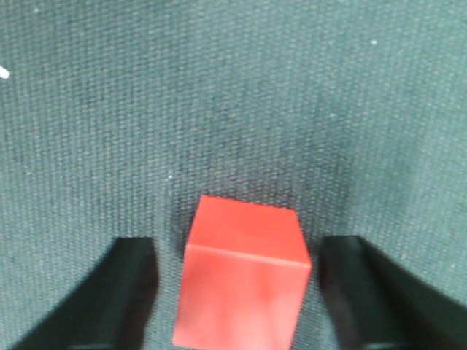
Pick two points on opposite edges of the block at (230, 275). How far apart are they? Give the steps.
Physical size: about 3.2 cm
Edge pixels: (182, 269), (307, 286)
Size in pixels = sqrt((307 - 182)^2 + (286 - 269)^2) = 126 px
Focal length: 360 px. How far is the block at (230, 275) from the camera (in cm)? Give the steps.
Distance = focal length * physical size / size in pixels = 360 * 3.2 / 126 = 9.1 cm
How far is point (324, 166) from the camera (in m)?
0.107
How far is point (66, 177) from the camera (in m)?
0.110
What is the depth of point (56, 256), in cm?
11.8
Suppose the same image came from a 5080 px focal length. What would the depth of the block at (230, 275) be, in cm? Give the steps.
Distance = focal length * physical size / size in pixels = 5080 * 3.2 / 126 = 129.0 cm
